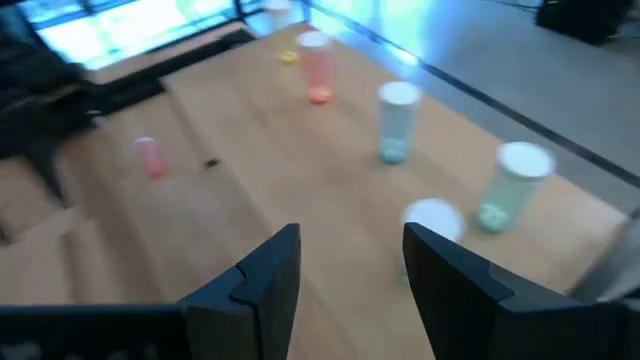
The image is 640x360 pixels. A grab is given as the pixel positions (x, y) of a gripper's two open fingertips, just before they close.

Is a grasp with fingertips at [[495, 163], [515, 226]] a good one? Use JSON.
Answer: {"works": true}

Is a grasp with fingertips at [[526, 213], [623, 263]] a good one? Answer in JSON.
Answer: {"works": false, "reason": "finger_hits_object"}

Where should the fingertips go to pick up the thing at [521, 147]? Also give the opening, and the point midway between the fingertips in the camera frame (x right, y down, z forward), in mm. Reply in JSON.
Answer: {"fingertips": [[468, 174], [547, 213]], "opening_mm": 48, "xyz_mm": [107, 8, 192]}

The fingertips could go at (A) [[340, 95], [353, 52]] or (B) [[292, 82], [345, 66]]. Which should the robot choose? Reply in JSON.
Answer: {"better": "B", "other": "slips"}

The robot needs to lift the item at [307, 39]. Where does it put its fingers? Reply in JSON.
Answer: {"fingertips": [[290, 72], [342, 67]]}

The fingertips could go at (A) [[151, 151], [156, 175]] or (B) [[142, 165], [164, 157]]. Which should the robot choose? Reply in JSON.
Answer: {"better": "B", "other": "finger_hits_object"}

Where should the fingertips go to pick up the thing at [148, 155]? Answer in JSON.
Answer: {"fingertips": [[139, 164], [165, 153]]}

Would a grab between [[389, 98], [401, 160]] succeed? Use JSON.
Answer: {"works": true}

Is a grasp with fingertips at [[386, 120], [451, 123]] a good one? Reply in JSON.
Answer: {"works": false, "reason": "finger_hits_object"}

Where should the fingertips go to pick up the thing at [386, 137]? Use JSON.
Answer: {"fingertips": [[363, 123], [428, 130]]}

